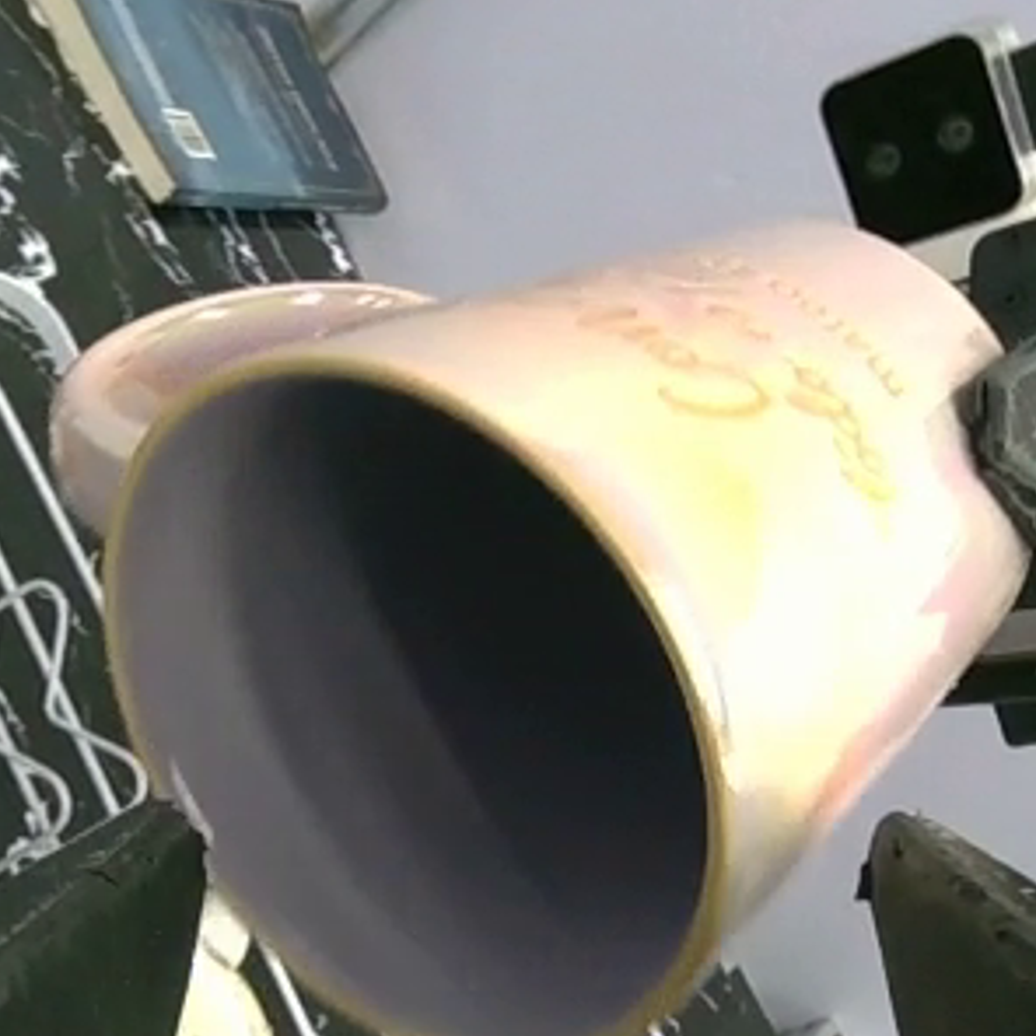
**Question:** What's the end-to-end length of the cream mug at (533, 603)? Answer in millimeters.
**Answer:** I'd guess 119 mm.

**Question:** In the real world, how wide is the cream mug at (533, 603)? Answer in millimeters.
**Answer:** Roughly 78 mm.

**Question:** What distance is the cream mug at (533, 603) from the camera at? Answer in millimeters.
**Answer:** 210 mm or so.

